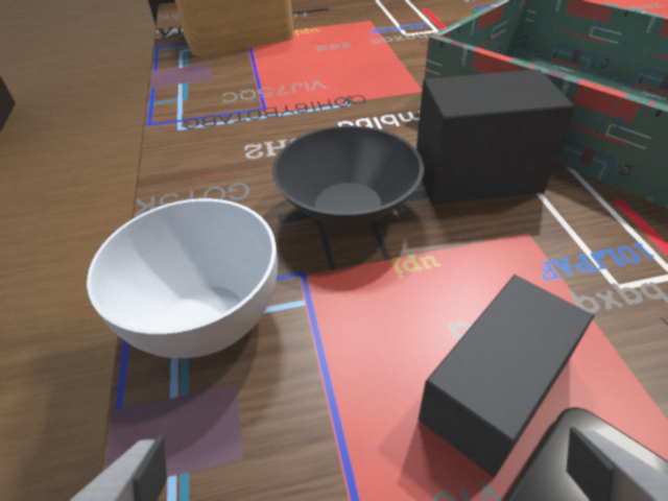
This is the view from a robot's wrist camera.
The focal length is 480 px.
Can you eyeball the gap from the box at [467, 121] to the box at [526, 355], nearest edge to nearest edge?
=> 9 centimeters
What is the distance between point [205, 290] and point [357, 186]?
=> 12 centimeters
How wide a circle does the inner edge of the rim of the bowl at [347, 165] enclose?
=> 8 centimeters
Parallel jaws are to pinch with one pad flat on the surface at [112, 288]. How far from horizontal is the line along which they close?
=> 15°
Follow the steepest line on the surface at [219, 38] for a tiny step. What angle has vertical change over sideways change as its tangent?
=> 90°
